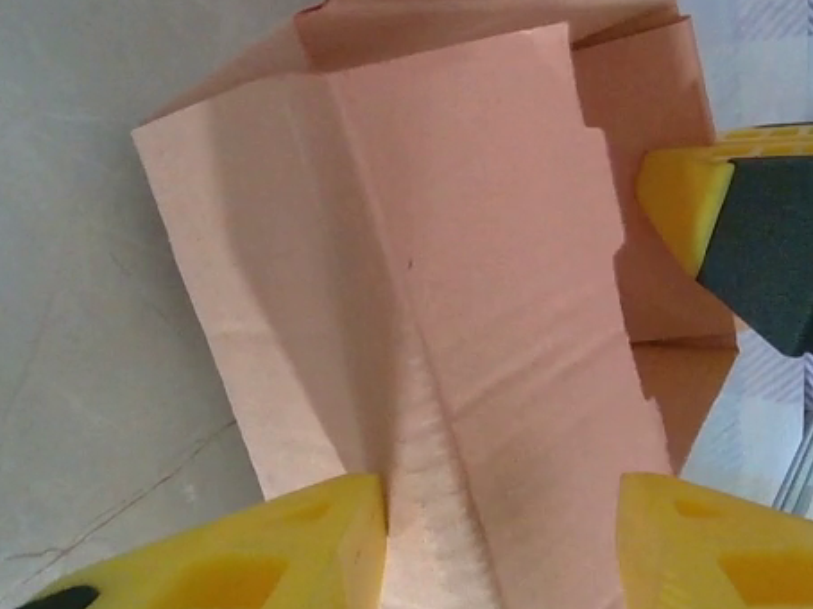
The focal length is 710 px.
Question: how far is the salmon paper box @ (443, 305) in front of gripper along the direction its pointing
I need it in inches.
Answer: 0.3 inches

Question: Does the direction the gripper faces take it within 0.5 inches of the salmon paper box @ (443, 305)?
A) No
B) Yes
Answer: A

